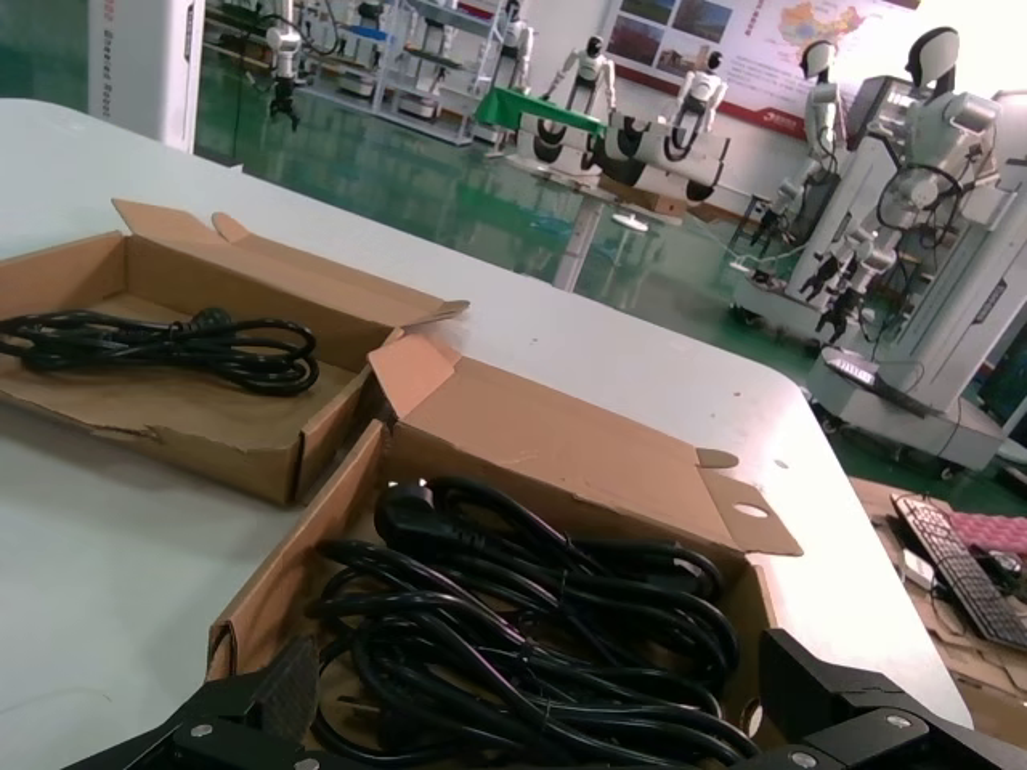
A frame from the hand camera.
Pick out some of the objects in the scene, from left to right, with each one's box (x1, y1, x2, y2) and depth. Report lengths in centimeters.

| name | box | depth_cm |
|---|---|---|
| open cardboard box | [0, 201, 467, 504] | 50.3 |
| black power cable | [0, 308, 319, 396] | 45.0 |
| open cardboard box | [209, 334, 801, 723] | 41.9 |
| black power cable | [306, 478, 757, 768] | 28.8 |
| green cloth | [475, 88, 607, 138] | 421.0 |
| humanoid robot | [493, 0, 534, 93] | 451.3 |
| humanoid robot | [542, 35, 616, 116] | 422.7 |
| open cardboard box | [599, 175, 693, 218] | 165.5 |
| wall poster | [605, 0, 921, 138] | 441.0 |
| humanoid robot | [666, 51, 727, 160] | 415.3 |
| humanoid robot | [751, 40, 841, 244] | 250.4 |
| humanoid robot | [802, 27, 1001, 342] | 183.7 |
| black keyboard | [894, 497, 1027, 650] | 110.3 |

